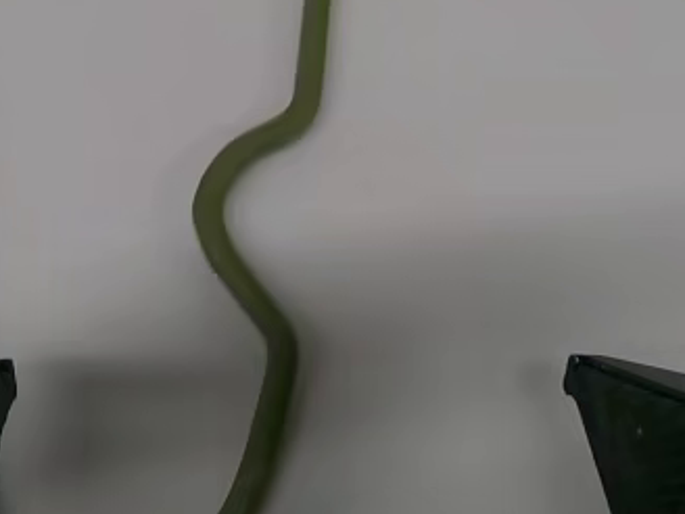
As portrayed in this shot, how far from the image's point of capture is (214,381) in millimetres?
111

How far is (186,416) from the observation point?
109mm

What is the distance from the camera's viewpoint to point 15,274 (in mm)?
111

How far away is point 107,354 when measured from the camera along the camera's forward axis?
0.361 feet

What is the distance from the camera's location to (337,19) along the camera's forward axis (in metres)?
0.131

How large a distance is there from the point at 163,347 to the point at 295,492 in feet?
0.087

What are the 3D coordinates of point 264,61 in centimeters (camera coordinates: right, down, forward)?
(-1.2, -3.0, 12.8)

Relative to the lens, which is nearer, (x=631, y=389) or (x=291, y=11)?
(x=631, y=389)

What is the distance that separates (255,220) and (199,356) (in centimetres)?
2.1

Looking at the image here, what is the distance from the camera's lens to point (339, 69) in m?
0.129

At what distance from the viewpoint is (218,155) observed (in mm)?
120

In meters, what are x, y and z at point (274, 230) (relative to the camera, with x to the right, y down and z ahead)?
(-0.010, -0.004, 0.118)

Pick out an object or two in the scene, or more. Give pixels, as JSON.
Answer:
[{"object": "hanger", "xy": [270, 370]}]

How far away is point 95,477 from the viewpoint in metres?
0.104

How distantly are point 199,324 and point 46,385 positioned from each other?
0.89 inches

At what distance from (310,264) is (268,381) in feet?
0.059
